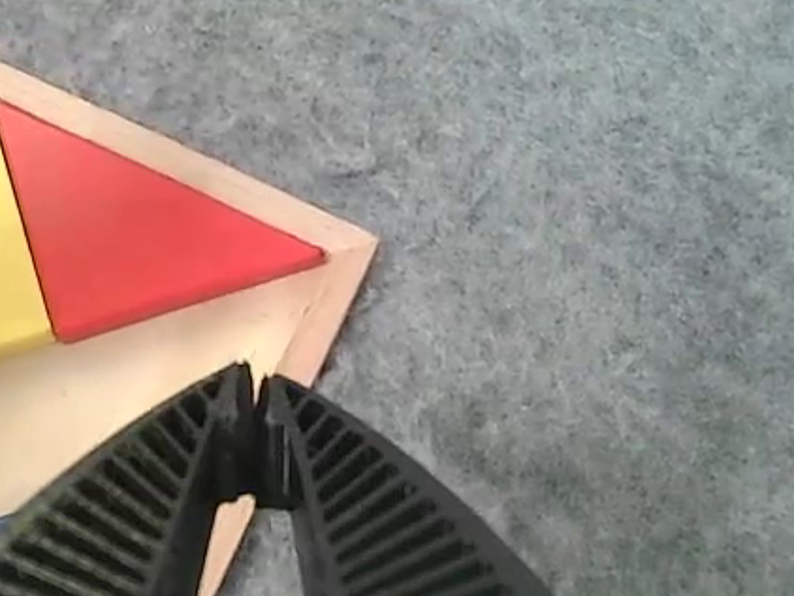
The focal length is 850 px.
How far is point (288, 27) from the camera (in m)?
0.25
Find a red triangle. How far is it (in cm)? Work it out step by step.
Pixel: (132, 245)
Edge pixels: (83, 338), (161, 173)
Size in the image = sqrt((161 - 83)^2 + (338 - 173)^2) = 183 px
Real size ≈ 4.7 cm
Distance = focal length * real size / size in the image = 850 * 4.7 / 183 = 21.8 cm
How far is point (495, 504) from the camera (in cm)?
20.6
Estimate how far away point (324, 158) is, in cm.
23.7
